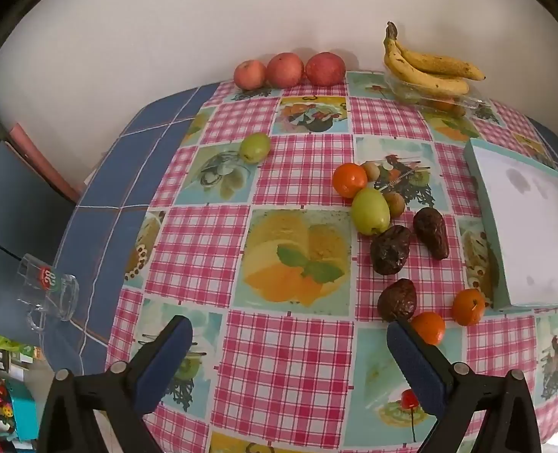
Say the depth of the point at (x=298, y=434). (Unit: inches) 5.7 inches
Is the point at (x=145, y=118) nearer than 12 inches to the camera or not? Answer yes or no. no
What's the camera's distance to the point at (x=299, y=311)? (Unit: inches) 8.2 inches
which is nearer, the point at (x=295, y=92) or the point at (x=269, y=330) the point at (x=269, y=330)
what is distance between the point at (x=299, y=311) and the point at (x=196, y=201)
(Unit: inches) 7.8 inches
